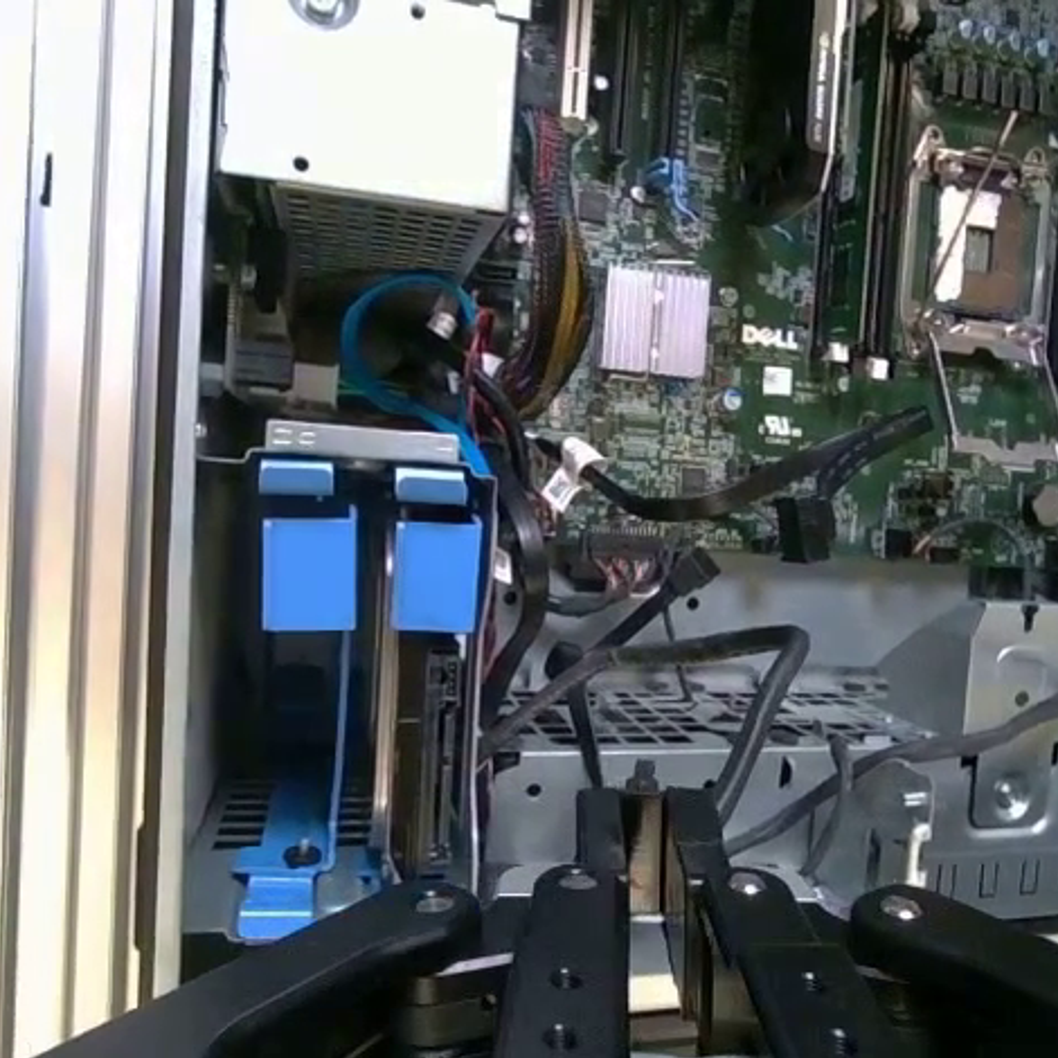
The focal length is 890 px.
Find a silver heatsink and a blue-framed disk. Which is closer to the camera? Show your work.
Silver heatsink: pixel (658, 316), depth ~ 35.9 cm
Blue-framed disk: pixel (437, 581), depth ~ 21.4 cm
Compare the depths: 21.4 < 35.9
Answer: blue-framed disk
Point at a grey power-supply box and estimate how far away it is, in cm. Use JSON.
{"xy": [372, 115], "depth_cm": 19.3}
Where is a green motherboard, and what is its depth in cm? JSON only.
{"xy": [795, 431], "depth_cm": 38.5}
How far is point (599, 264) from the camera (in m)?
0.355
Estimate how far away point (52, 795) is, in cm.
33.9
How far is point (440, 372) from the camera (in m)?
0.301
